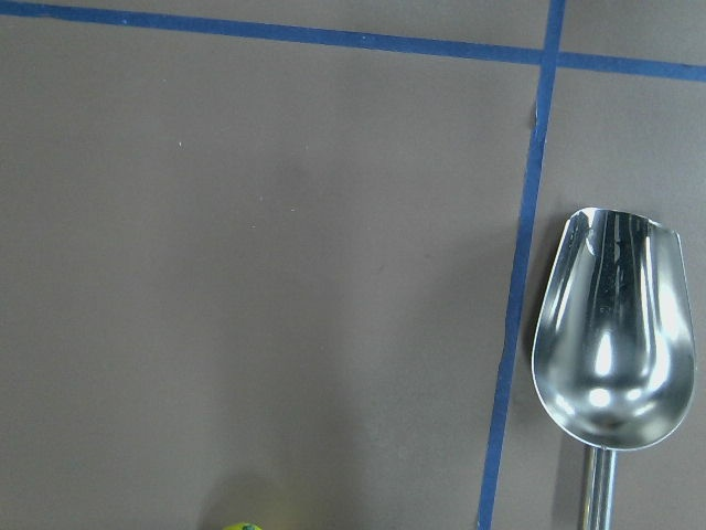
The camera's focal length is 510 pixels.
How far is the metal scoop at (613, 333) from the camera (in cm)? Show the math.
Actual size: about 20.2 cm
Endpoints: (613, 210), (613, 505)
Size in pixels = 505 - 210 = 295 px
Distance from the camera = focal length * actual size / size in pixels = 510 * 20.2 / 295 = 34.9 cm
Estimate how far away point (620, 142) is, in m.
0.333
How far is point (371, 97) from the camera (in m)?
0.341
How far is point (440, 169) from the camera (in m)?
0.341
